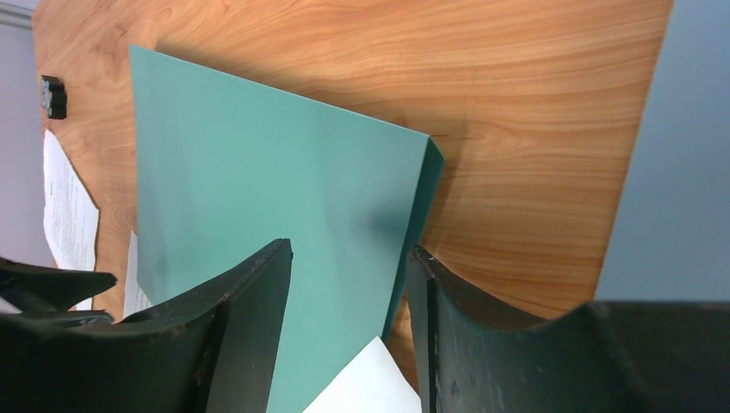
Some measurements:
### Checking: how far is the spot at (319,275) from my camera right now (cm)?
about 19.5 cm

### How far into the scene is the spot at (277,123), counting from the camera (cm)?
about 20.2 cm

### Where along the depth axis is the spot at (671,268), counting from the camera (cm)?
about 10.5 cm

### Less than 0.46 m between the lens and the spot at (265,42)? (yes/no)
yes

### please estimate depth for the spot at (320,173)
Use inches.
about 7.3 in

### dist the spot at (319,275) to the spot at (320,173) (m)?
about 0.054 m

